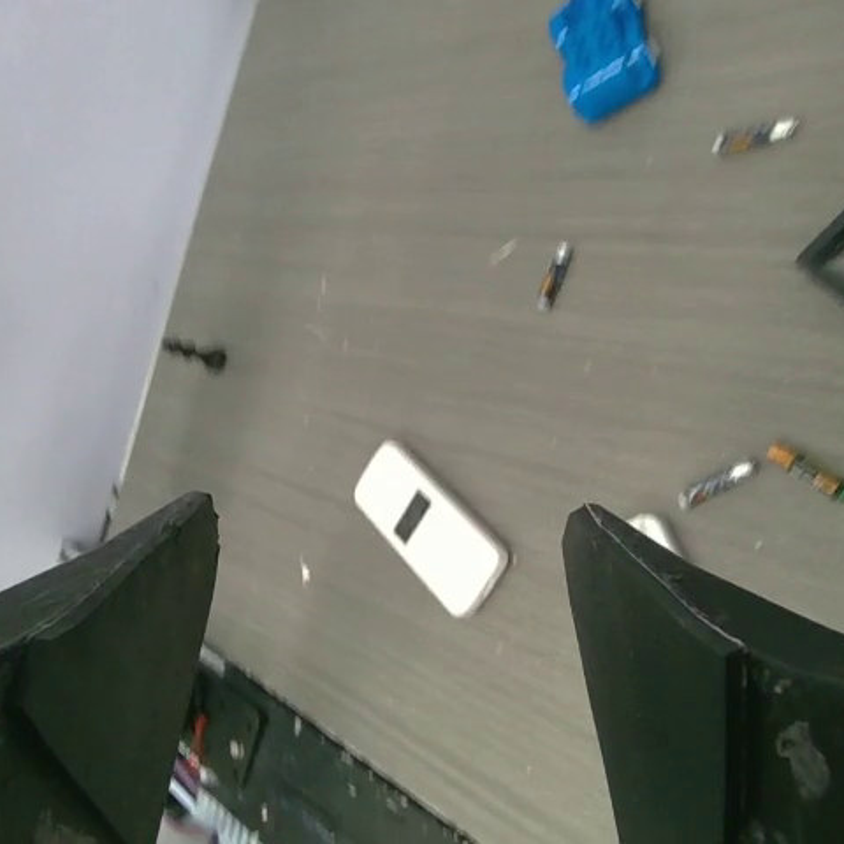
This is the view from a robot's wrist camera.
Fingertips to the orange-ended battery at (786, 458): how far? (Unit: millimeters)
309
